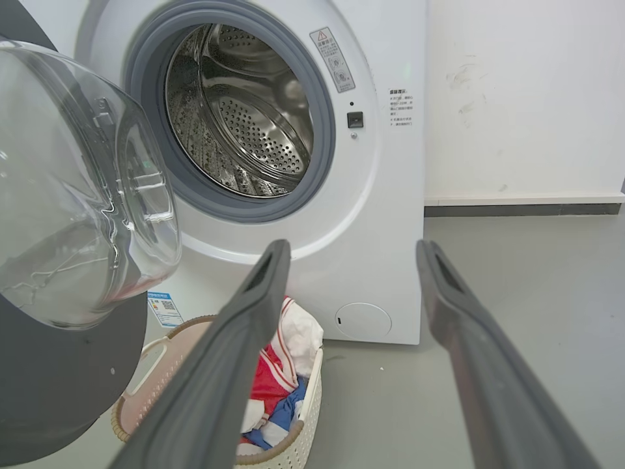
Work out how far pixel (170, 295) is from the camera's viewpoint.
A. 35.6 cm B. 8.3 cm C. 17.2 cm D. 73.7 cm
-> D
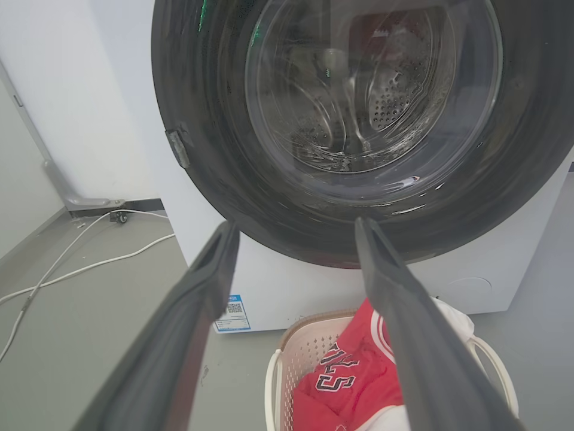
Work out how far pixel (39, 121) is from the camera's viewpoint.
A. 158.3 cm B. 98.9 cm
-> B
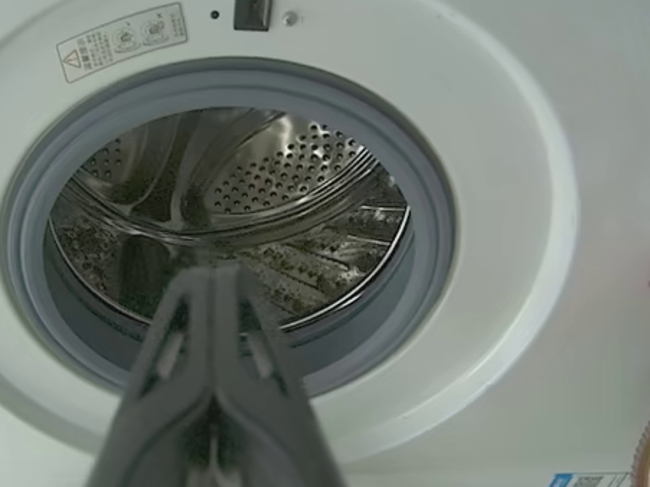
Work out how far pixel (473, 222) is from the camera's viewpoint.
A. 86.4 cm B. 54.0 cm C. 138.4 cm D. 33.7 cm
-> B
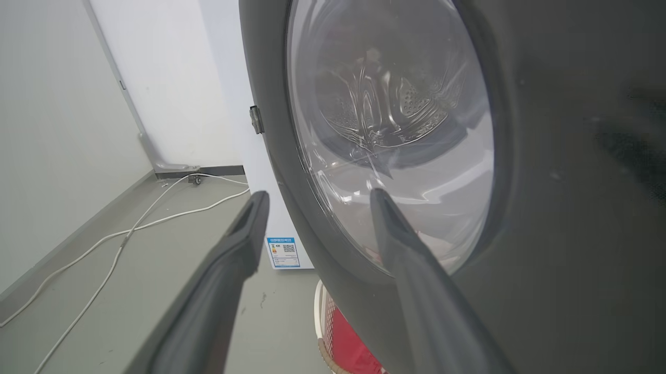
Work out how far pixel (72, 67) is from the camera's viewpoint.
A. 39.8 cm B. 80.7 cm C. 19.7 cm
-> B
